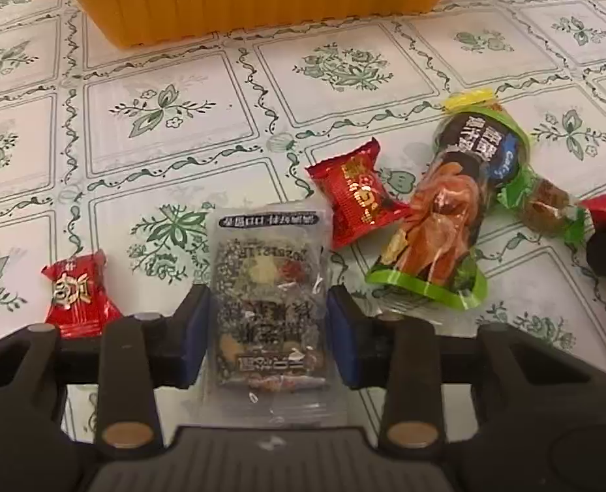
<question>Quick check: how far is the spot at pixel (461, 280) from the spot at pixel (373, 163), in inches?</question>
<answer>2.6 in.</answer>
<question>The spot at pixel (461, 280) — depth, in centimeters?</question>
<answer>15.2 cm.</answer>
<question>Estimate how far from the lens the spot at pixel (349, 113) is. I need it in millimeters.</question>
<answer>231 mm.</answer>
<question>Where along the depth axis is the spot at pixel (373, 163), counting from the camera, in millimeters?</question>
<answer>195 mm.</answer>
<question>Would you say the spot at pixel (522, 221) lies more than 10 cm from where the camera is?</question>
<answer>Yes.</answer>
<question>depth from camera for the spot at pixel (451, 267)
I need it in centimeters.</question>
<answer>16.0 cm.</answer>
